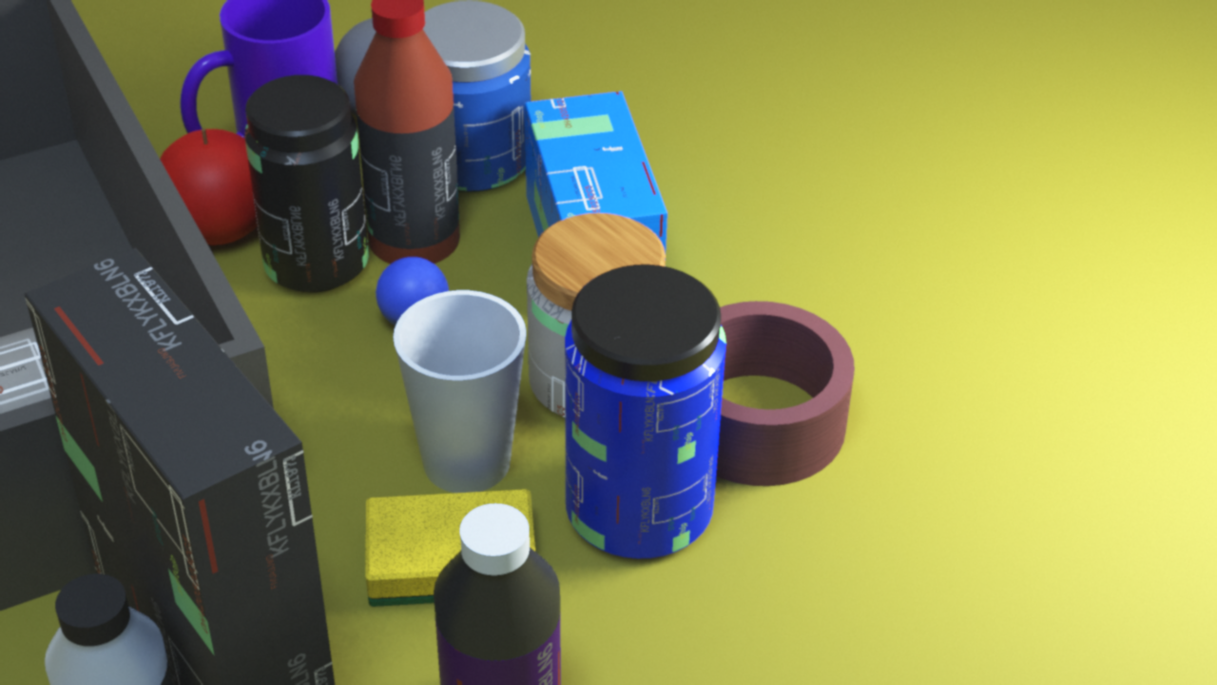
Query: Camera-to-bottle at (x=497, y=606) range?
Result: 33.1 inches.
Query: Camera-to-jar at (x=306, y=183) range?
Result: 43.0 inches.
Query: Camera-to-ball at (x=407, y=285) range?
Result: 43.5 inches.
Query: Camera-to-surface at (x=1143, y=112) range?
Result: 51.4 inches.
Query: Camera-to-surface at (x=754, y=223) range?
Result: 47.7 inches.
Query: Camera-to-surface at (x=1058, y=36) range?
Result: 54.0 inches.
Query: Camera distance of the surface at (x=656, y=248)?
Result: 41.0 inches.
Query: So how far is the ball at (x=407, y=285) from the bottle at (x=497, y=606)?
Result: 12.2 inches.
